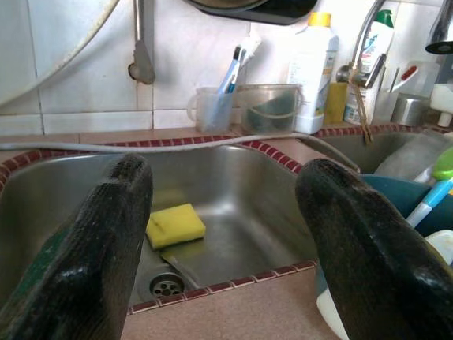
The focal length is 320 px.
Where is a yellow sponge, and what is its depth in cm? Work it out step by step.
Location: (175, 226)
Edges: (170, 208), (179, 243)
Span in pixels = √((179 − 170)² + (243 − 208)²) = 36 px
Physical span ≈ 6.6 cm
Depth = focal length × physical span / span in pixels = 320 × 6.6 / 36 = 58.7 cm
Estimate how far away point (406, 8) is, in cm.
73.5
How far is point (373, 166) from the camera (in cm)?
75.3
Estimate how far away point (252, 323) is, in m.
0.21
